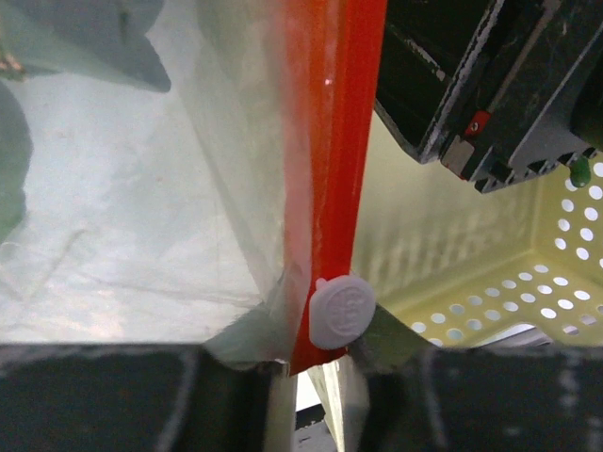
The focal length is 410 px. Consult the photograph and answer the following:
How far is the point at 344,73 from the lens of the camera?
0.07 m

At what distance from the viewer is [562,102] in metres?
0.09

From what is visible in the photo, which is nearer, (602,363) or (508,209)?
(602,363)

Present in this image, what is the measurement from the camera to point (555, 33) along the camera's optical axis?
0.08 meters

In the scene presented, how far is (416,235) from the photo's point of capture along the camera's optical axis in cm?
24.1

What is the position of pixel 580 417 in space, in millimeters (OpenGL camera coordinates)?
(21, -15, -29)

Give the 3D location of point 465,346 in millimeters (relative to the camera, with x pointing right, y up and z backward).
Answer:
(99, -72, -237)

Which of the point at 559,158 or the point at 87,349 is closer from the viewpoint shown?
the point at 87,349

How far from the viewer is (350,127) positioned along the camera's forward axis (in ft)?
0.26

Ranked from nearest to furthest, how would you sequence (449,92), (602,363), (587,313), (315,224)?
(602,363) → (315,224) → (449,92) → (587,313)

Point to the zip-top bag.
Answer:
[129, 217]

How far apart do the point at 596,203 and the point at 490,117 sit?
0.642 feet

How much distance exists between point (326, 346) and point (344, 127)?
50mm

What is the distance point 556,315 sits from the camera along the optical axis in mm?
243

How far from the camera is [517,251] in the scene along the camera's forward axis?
0.28 meters

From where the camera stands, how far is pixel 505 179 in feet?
0.34

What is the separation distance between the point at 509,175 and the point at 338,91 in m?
0.06
